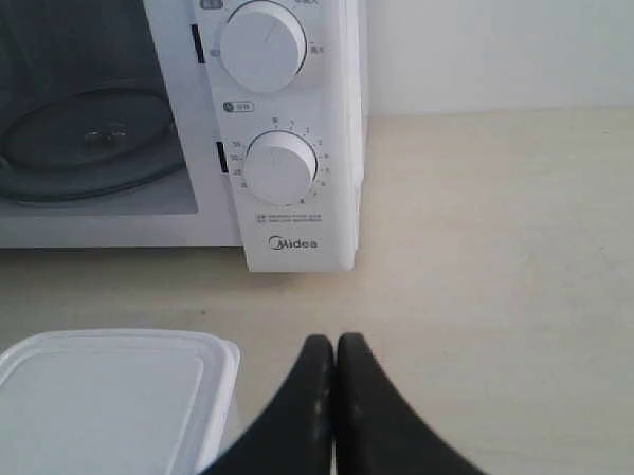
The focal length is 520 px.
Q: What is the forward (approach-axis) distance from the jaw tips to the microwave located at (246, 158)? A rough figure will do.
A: 9 in
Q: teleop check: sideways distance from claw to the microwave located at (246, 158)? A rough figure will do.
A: left: 2 in
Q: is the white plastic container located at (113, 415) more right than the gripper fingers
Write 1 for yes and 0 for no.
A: 0
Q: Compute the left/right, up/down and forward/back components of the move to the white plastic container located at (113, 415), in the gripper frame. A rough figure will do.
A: left: 4 in, then down: 4 in, then forward: 4 in
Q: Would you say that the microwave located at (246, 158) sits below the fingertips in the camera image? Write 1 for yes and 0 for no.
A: 0
